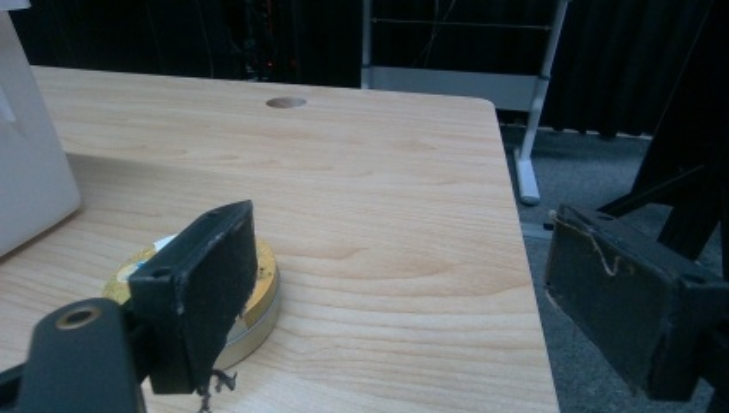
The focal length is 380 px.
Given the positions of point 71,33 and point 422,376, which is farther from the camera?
point 71,33

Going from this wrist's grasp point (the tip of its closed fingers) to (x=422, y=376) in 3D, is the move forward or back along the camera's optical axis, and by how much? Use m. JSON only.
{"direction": "forward", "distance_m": 0.037}

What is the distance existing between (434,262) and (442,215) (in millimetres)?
50

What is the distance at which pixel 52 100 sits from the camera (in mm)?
454

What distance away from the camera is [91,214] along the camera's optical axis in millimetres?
244

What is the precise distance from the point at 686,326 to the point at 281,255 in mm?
181

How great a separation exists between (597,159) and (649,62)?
1.592 ft

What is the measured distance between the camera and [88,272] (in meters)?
0.197

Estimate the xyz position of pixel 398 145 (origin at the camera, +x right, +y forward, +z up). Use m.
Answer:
(0.032, 0.352, 0.057)

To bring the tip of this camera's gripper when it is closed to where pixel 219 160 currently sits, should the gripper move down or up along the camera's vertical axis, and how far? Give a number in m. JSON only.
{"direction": "up", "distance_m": 0.045}

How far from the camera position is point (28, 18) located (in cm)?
174.0

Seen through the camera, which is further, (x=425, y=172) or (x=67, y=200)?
(x=425, y=172)

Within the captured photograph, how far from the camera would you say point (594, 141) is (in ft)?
6.341

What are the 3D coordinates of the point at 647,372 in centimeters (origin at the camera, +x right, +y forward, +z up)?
(5.0, 6.5, -2.9)

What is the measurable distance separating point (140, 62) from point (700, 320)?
224.6 centimetres

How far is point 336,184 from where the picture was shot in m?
0.285

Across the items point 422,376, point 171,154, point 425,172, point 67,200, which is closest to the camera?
point 422,376

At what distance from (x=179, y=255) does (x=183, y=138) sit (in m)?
0.327

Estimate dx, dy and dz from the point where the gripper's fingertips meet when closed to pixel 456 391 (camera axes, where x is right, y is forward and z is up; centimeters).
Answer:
(2.7, 3.2, -6.5)

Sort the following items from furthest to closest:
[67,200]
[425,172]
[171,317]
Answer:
[425,172] → [67,200] → [171,317]

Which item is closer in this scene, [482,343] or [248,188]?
[482,343]

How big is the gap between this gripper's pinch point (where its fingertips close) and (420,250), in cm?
11.1

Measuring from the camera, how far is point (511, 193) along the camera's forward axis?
0.914ft

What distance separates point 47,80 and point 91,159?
1.145 ft

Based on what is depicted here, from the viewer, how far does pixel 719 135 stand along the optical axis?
3.375 feet

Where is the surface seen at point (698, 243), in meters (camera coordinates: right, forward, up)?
(0.980, 1.085, -0.110)

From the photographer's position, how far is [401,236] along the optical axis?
23.0cm
